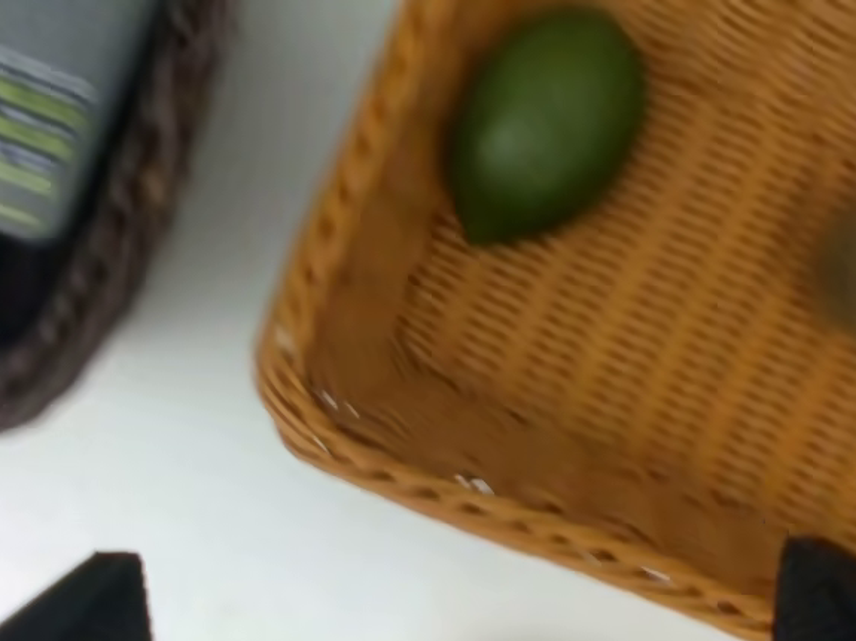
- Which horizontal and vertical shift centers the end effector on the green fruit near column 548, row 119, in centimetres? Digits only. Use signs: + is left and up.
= -4, 3
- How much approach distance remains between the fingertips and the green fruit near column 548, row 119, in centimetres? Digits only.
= 19
